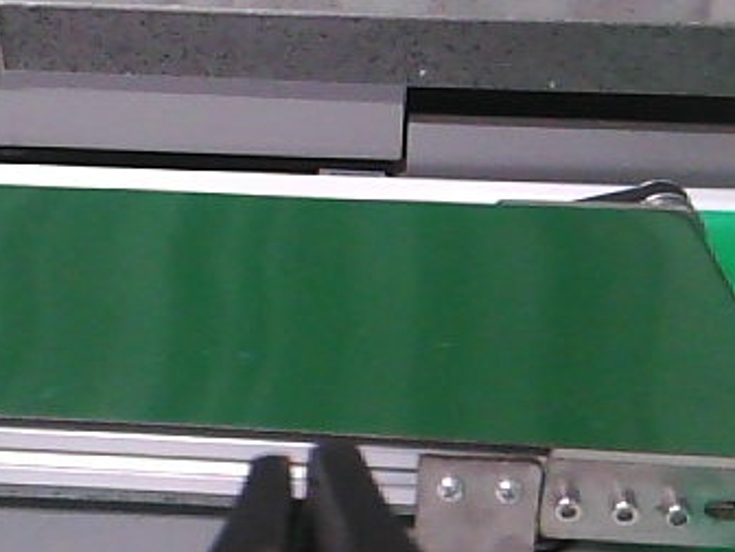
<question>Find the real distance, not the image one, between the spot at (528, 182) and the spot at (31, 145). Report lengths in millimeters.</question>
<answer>284 millimeters</answer>
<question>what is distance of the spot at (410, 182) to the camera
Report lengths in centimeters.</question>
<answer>59.6 centimeters</answer>
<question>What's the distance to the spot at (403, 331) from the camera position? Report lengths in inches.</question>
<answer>13.5 inches</answer>
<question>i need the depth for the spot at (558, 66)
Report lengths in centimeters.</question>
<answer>55.9 centimeters</answer>
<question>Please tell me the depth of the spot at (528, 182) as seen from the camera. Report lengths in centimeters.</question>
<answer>60.0 centimeters</answer>
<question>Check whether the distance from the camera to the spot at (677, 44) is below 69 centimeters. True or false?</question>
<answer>true</answer>
